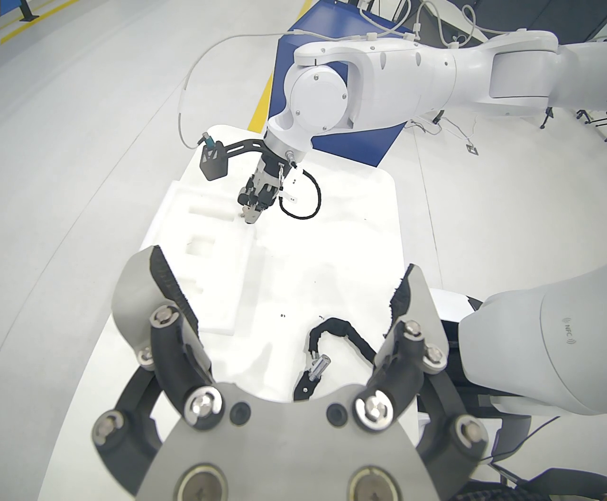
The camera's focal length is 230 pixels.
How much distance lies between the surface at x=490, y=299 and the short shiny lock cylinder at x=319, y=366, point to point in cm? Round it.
41 cm.
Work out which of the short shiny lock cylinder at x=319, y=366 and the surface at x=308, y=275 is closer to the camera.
The short shiny lock cylinder at x=319, y=366.
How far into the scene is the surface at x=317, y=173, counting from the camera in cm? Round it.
67 cm.
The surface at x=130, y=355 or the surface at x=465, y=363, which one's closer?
The surface at x=130, y=355.
